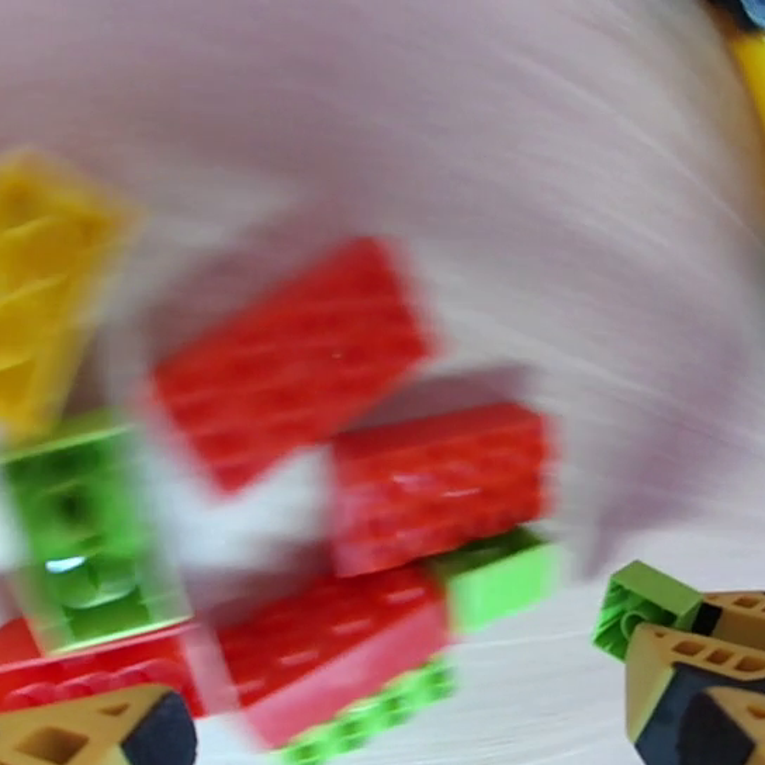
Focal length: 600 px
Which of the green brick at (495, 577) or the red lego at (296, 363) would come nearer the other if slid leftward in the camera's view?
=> the green brick
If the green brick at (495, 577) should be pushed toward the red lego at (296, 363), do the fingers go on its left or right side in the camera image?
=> right
